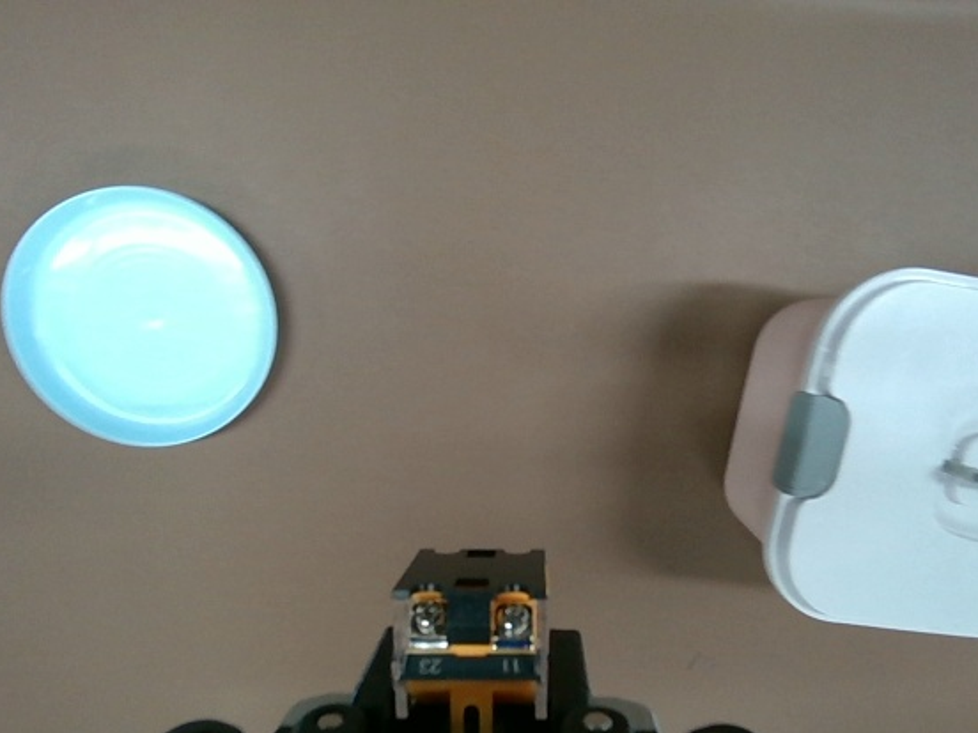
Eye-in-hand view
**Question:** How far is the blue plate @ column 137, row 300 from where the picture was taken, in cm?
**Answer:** Roughly 50.2cm.

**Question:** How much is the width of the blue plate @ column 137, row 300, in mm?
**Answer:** Best guess: 187mm.

